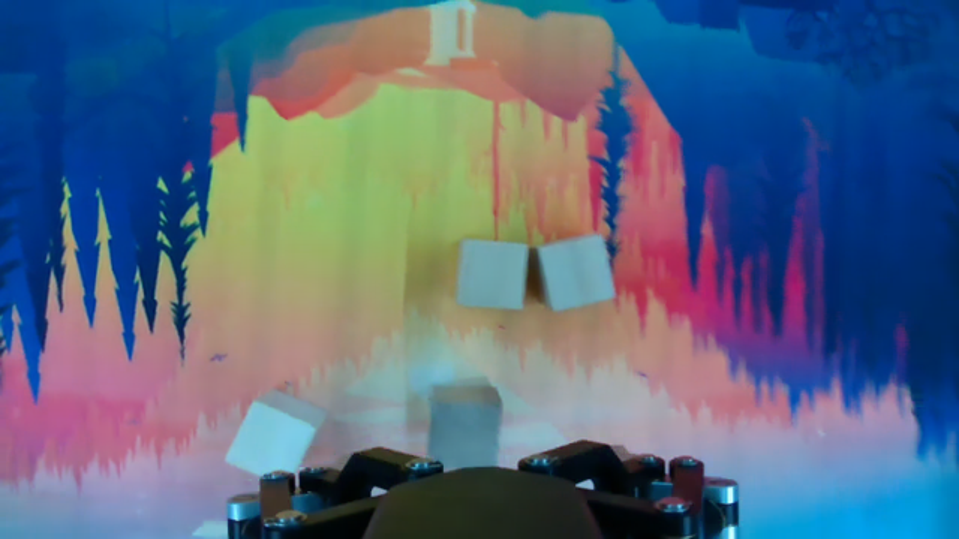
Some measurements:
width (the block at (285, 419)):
4 centimeters
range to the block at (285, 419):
34 centimeters
